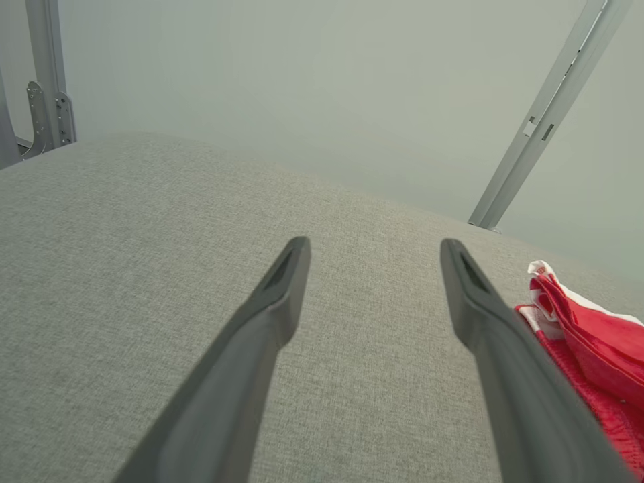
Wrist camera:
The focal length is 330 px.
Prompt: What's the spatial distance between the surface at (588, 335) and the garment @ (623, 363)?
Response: ~28 millimeters.

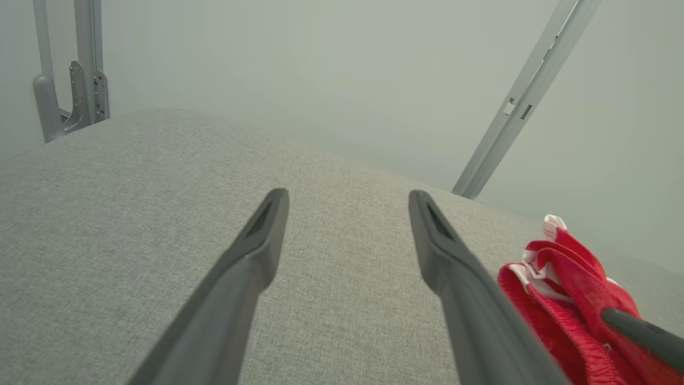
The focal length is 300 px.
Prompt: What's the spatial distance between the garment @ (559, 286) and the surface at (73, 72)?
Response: ~1093 millimeters.

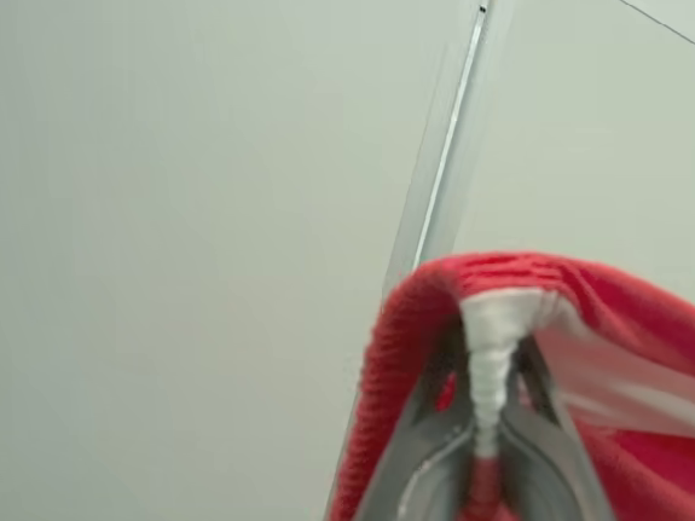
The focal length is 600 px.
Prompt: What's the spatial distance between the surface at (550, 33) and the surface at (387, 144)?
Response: ~301 millimeters.

